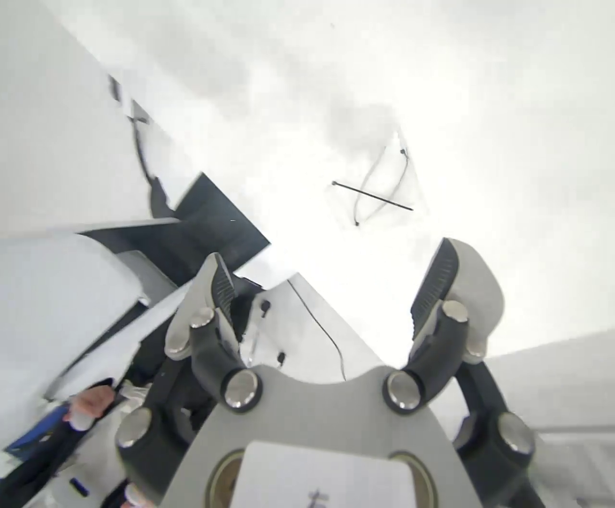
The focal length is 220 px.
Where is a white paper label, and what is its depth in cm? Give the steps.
Position in the image: (276, 475)
Edge pixels: (239, 474), (411, 474)
Apparent span = 411 - 239 = 172 px
Physical span ≈ 3.6 cm
Depth = focal length * physical span / apparent span = 220 * 3.6 / 172 = 4.6 cm
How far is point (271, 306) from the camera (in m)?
1.382
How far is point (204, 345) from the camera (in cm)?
7.1
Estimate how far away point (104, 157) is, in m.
1.235
